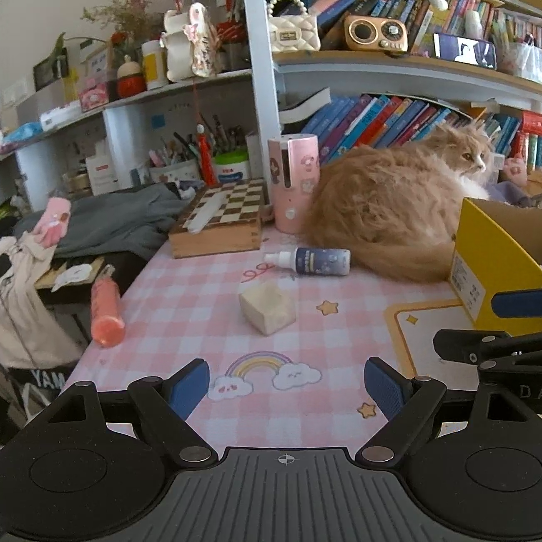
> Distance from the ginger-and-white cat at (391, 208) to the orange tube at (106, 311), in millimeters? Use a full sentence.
The actual distance between the orange tube at (106, 311) and the ginger-and-white cat at (391, 208) is close to 383 millimeters.
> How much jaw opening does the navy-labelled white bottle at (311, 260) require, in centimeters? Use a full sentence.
The physical width of the navy-labelled white bottle at (311, 260) comes out to 3.7 centimeters.
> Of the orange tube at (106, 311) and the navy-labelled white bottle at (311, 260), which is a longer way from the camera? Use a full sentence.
Checking the orange tube at (106, 311) against the navy-labelled white bottle at (311, 260), the farther from the camera turns out to be the navy-labelled white bottle.
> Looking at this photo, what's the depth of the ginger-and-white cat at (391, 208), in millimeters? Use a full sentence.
The estimated depth of the ginger-and-white cat at (391, 208) from the camera is 397 millimeters.
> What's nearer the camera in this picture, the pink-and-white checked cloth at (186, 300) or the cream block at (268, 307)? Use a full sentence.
Comparing how far the pink-and-white checked cloth at (186, 300) and the cream block at (268, 307) are from the camera, the nearer is the cream block.
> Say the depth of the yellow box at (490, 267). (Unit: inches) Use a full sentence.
The camera sees the yellow box at (490, 267) at a depth of 10.3 inches.
